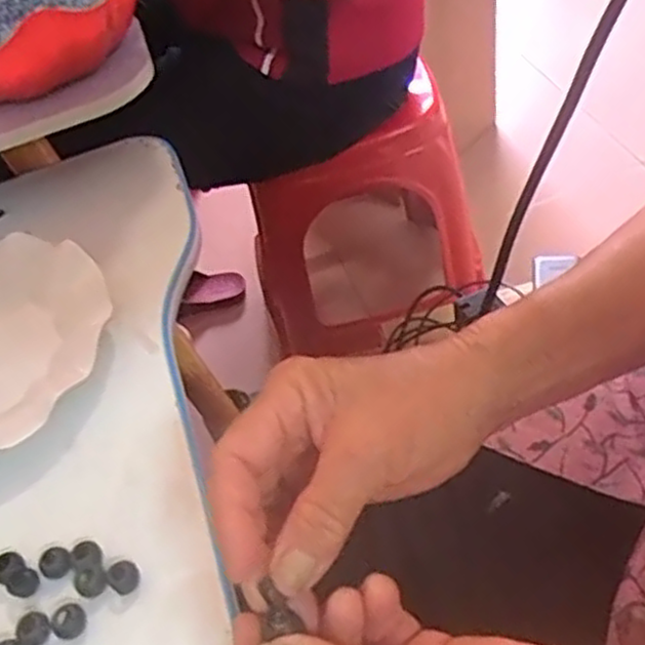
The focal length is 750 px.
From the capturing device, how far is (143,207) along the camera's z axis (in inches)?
21.97

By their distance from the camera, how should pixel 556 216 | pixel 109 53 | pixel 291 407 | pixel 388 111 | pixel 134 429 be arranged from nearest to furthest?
pixel 291 407 → pixel 134 429 → pixel 109 53 → pixel 388 111 → pixel 556 216

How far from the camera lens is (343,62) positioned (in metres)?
0.793

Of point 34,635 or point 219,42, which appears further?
point 219,42

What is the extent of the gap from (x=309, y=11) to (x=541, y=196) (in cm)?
80.5

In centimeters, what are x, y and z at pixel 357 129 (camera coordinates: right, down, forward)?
(4.2, -23.5, 90.9)

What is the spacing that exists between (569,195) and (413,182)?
0.623 m

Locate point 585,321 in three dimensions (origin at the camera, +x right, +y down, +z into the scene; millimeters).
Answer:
(120, -1, 346)

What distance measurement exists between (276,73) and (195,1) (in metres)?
0.120

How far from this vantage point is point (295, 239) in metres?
1.004

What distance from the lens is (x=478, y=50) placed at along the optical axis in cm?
136.8

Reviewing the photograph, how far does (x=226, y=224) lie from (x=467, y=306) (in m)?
0.616

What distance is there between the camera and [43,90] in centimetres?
53.4

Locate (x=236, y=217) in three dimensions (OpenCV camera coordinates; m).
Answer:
(-0.151, -0.183, 1.305)

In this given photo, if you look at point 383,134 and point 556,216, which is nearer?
point 383,134

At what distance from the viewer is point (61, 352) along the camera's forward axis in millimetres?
468

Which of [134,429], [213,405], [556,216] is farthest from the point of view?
[556,216]

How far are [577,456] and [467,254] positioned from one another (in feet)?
2.308

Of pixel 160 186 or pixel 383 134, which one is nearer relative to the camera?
pixel 160 186

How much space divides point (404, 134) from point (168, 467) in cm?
64.1

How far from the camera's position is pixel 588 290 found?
1.161ft

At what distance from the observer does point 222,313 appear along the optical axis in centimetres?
131.6

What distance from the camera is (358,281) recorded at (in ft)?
4.390
